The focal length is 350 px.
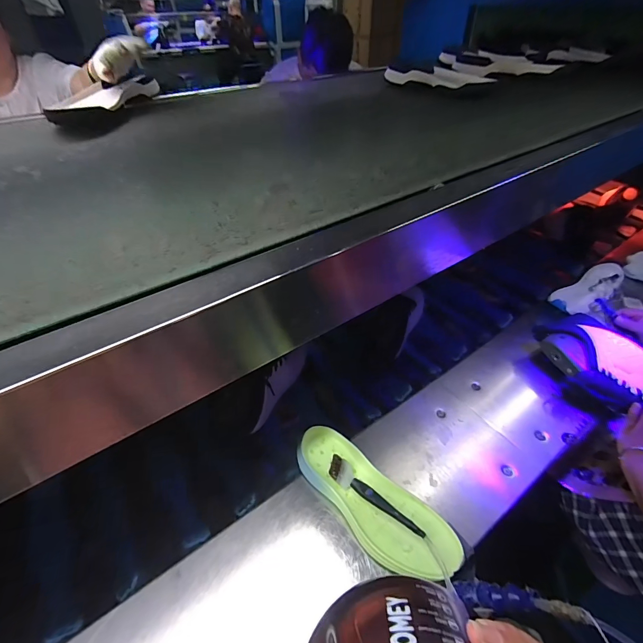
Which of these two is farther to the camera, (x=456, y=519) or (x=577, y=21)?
(x=577, y=21)

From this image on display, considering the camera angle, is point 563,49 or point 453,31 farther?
point 453,31

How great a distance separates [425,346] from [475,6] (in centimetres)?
124.8

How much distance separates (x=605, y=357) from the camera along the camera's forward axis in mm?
672

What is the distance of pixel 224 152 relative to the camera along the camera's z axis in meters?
0.576

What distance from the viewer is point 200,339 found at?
0.711 m

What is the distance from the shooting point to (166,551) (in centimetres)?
58.6

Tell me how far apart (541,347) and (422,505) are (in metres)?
0.446

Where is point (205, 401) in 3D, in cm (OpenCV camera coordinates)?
(-22.5, 15.5, 68.6)

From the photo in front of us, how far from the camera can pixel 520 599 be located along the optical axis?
0.371 meters

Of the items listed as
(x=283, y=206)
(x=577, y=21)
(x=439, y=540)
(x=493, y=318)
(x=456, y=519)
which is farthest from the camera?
(x=577, y=21)

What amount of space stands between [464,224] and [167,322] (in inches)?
32.94

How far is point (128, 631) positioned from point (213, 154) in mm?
675

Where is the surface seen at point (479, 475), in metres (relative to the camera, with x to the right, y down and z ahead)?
(0.269, 0.263, 0.602)

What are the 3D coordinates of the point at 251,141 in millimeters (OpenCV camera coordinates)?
(-120, -312, 612)

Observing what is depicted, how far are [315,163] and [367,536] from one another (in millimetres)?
545

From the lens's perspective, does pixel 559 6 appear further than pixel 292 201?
Yes

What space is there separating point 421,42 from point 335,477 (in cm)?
162.2

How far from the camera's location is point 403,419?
0.663 metres

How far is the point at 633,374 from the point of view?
646 millimetres

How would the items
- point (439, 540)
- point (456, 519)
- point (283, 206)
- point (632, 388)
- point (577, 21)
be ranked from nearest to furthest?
point (283, 206) → point (439, 540) → point (456, 519) → point (632, 388) → point (577, 21)

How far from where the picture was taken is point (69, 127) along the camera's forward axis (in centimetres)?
63.8

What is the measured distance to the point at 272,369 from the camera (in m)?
0.679
